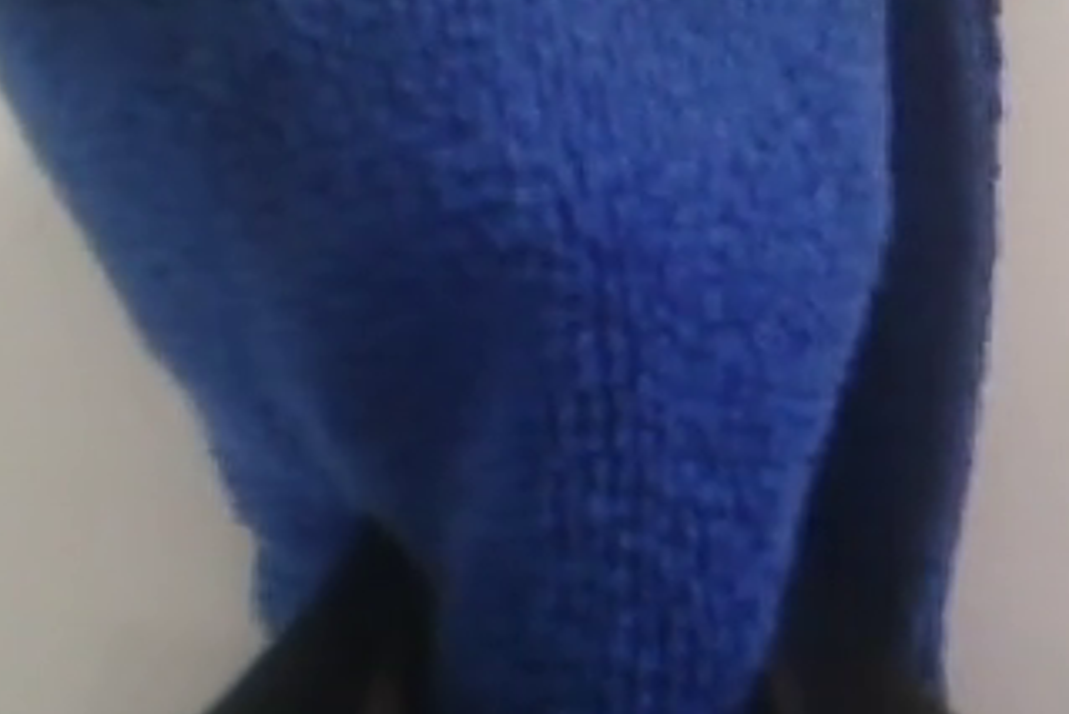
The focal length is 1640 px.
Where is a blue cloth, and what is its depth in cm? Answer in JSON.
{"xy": [490, 38], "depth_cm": 9.0}
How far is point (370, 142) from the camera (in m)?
0.091
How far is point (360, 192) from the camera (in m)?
0.092
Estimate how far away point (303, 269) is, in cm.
9.6
